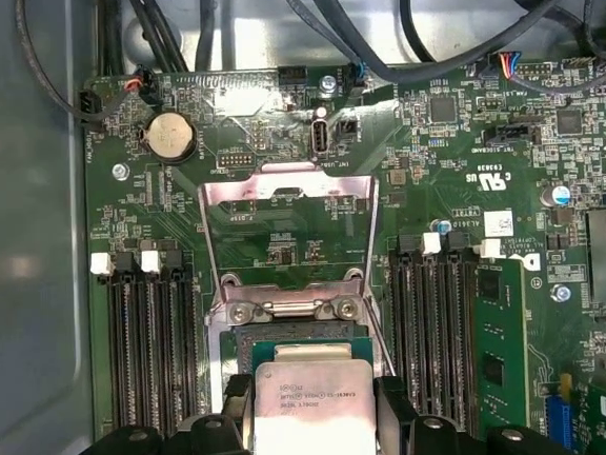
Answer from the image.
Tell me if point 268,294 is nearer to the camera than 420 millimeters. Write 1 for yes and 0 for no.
1

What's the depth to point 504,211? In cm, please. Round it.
It's roughly 19 centimeters from the lens.

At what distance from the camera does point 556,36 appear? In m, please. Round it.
The camera is 0.21 meters from point 556,36.

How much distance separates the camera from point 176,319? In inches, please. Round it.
Point 176,319 sits about 7 inches away.

